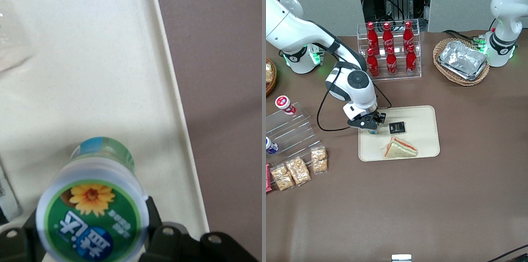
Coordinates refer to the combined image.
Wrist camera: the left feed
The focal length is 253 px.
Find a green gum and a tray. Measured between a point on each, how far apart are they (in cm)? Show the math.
Green gum: at (91, 221), depth ≈ 11.8 cm
Tray: at (99, 60), depth ≈ 20.1 cm
Gap across the image ≈ 9.4 cm
Depth gap = 20.1 - 11.8 = 8.3 cm
Distance = √(gap across the image² + depth gap²) = √(9.4² + 8.3²) = 12.5 cm
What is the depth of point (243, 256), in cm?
8.9
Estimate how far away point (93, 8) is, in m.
0.196
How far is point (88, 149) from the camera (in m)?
0.167
